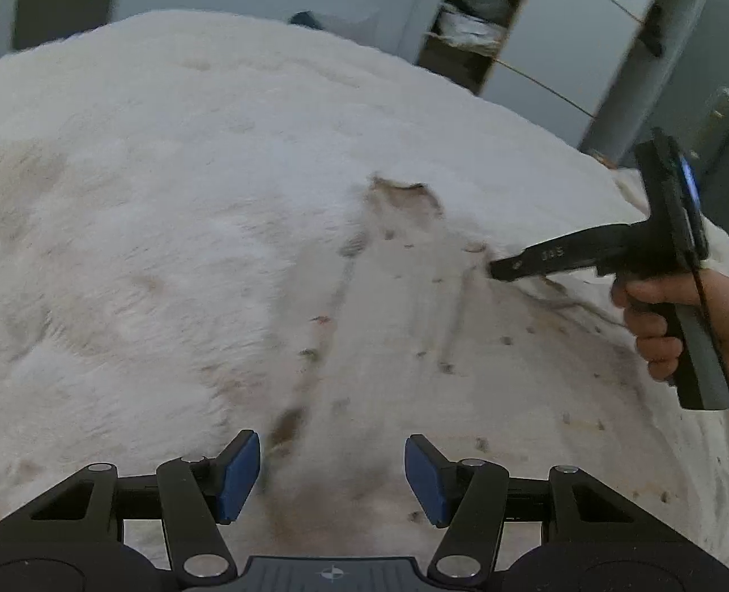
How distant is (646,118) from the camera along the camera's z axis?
1.619m

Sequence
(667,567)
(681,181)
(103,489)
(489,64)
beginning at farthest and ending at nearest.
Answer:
(489,64)
(681,181)
(103,489)
(667,567)

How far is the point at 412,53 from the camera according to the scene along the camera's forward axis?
189.8 cm

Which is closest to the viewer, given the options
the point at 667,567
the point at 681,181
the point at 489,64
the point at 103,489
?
the point at 667,567

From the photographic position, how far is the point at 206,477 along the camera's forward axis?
92 mm

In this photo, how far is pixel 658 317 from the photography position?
232mm

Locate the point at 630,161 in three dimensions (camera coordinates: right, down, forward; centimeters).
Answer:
(135.0, -71.1, 176.3)

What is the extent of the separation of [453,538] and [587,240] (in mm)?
228

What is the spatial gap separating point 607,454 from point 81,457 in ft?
0.933

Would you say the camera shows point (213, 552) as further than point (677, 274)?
No

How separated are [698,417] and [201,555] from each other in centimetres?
41.2

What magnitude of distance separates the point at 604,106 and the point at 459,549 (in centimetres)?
246.4

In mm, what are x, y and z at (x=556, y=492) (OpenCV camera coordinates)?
(43, 42, 79)

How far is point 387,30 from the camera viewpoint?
1.890 meters

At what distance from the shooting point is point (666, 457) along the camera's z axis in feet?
0.768

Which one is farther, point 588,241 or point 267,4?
point 267,4

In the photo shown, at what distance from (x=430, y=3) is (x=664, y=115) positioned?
4.058 feet

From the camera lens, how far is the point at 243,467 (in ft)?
0.349

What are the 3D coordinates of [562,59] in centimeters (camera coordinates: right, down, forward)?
(95.8, -115.6, 164.8)

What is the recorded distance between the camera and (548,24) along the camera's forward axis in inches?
61.54

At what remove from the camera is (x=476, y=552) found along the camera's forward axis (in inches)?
2.36

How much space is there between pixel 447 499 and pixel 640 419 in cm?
25.2
